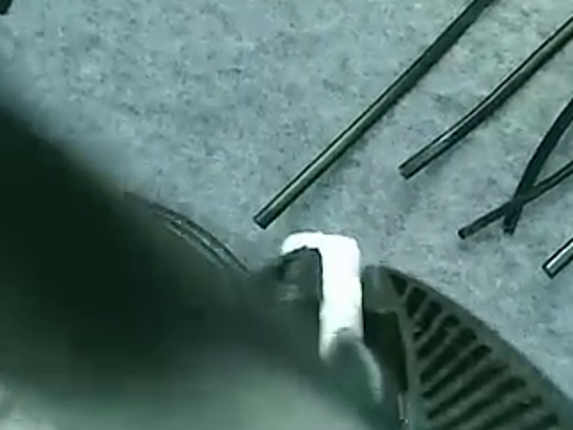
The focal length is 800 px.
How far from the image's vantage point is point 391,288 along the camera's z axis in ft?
0.407

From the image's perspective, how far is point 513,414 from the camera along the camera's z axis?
94 millimetres

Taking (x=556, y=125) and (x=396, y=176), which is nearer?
(x=556, y=125)

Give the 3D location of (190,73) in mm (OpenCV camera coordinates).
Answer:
(-35, -52, 298)

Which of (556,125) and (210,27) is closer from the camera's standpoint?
(556,125)

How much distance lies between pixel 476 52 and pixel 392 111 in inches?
1.42

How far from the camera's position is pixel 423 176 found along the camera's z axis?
27.7 cm

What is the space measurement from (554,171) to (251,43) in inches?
4.65

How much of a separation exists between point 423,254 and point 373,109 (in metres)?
0.054

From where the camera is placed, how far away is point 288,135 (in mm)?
290

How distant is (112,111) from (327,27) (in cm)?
8.6

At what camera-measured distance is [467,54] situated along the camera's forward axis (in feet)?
0.894

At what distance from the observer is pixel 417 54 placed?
277 mm

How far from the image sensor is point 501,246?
271mm

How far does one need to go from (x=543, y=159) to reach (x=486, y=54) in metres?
0.043

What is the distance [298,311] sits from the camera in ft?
0.376

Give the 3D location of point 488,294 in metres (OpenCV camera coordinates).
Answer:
(0.069, 0.028, 0.273)

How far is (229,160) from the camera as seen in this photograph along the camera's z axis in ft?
0.969

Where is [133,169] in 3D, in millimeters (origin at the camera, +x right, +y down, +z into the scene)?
(-55, -17, 304)

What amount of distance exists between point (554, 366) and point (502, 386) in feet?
0.604
